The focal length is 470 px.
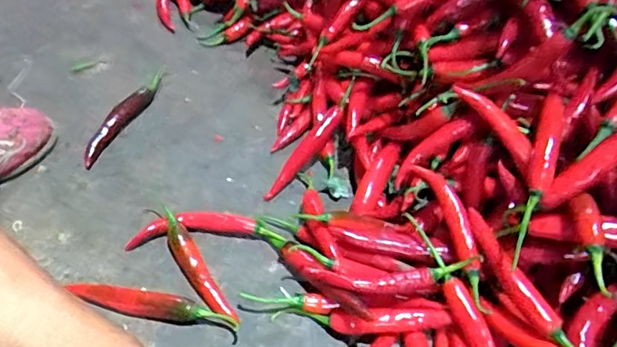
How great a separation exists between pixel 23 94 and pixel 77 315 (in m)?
0.399

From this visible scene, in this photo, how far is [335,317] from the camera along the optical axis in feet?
1.293

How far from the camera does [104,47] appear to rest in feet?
2.075

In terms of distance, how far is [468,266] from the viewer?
382mm

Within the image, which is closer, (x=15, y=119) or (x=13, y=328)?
(x=13, y=328)

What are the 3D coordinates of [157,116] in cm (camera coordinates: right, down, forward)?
(-17.7, -6.7, 55.1)

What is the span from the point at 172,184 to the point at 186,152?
0.045 meters

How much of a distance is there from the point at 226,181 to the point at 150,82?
18.2 centimetres

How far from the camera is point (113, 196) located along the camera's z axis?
483 millimetres

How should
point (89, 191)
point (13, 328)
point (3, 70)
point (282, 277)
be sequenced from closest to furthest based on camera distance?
1. point (13, 328)
2. point (282, 277)
3. point (89, 191)
4. point (3, 70)

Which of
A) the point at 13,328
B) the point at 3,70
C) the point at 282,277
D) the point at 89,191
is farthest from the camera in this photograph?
the point at 3,70

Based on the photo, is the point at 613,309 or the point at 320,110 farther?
the point at 320,110

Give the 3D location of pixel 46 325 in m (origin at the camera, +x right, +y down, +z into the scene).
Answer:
(-0.147, 0.085, 0.264)

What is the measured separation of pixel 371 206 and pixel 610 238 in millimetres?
193

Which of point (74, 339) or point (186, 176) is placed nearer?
point (74, 339)

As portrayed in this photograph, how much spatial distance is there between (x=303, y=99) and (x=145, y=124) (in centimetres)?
18.4

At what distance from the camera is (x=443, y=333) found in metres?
0.387

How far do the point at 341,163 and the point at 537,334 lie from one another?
0.844ft

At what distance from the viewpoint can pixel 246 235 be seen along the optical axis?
0.452m

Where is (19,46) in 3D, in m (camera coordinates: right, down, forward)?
(-0.382, -0.168, 0.619)

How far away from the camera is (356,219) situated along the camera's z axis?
0.429 m

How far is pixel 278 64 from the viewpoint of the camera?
24.34 inches

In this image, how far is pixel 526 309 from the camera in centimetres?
34.9
